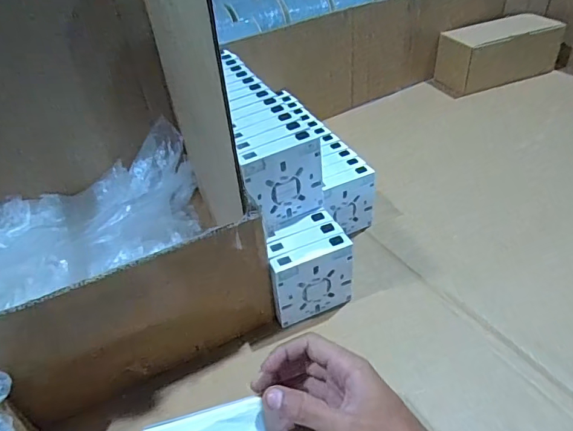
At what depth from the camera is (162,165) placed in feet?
2.024

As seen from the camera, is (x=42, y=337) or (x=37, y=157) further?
(x=37, y=157)

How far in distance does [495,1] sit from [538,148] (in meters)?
0.355

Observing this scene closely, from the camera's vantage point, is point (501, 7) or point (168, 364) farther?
point (501, 7)

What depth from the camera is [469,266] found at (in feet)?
1.740

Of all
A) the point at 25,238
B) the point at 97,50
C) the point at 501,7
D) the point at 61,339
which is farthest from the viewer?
the point at 501,7

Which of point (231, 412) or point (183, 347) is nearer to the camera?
point (231, 412)

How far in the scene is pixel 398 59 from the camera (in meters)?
0.836

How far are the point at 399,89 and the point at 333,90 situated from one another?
161mm

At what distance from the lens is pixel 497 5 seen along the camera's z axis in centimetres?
88.4

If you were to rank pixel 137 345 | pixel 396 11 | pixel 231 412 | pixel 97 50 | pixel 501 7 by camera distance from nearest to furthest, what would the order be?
pixel 231 412 < pixel 137 345 < pixel 97 50 < pixel 396 11 < pixel 501 7

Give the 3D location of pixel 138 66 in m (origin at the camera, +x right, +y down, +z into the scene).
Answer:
(-0.187, -0.187, 0.563)

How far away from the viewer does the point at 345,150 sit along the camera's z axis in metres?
0.579

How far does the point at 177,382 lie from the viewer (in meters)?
0.452

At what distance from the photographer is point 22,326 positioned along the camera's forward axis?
1.134ft

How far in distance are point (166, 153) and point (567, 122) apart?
0.638 meters

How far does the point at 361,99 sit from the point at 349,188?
1.126 ft

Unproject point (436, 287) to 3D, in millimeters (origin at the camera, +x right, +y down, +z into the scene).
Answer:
(169, 82, 505)

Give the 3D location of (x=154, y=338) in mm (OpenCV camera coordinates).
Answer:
(-123, 115, 417)

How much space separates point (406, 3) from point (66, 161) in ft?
2.014

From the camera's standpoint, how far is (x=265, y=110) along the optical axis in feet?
1.622

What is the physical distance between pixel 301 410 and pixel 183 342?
0.171 metres

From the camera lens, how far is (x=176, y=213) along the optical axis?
0.604 metres
